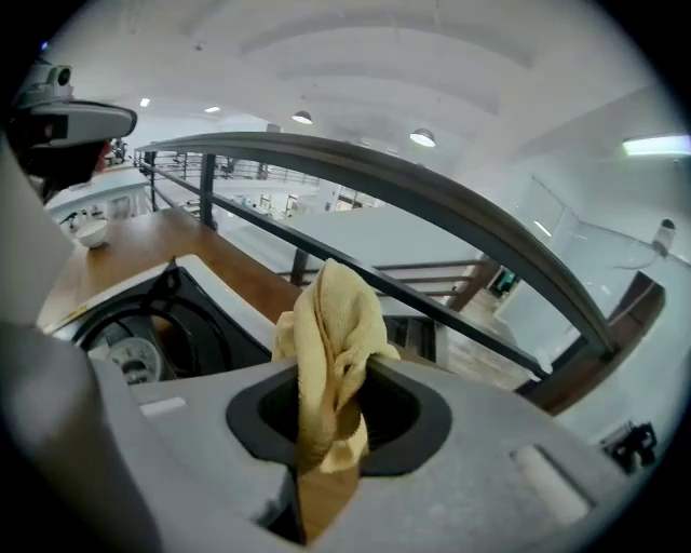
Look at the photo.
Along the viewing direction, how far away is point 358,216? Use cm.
roughly 183.6 cm

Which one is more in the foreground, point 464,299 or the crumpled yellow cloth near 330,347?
the crumpled yellow cloth near 330,347

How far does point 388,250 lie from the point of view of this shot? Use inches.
roughly 71.0 in

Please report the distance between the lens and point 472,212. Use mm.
roughly 211 mm

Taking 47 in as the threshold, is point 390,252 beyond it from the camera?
yep

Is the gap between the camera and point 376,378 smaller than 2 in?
nope

